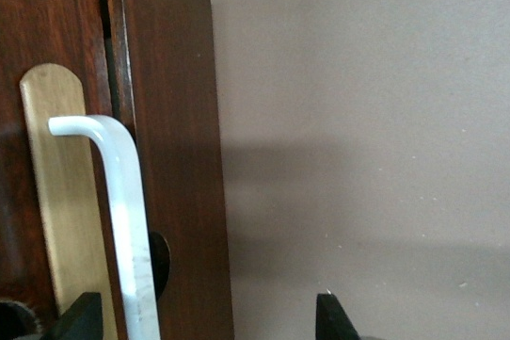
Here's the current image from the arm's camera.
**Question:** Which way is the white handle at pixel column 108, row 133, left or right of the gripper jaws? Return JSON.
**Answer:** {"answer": "left"}

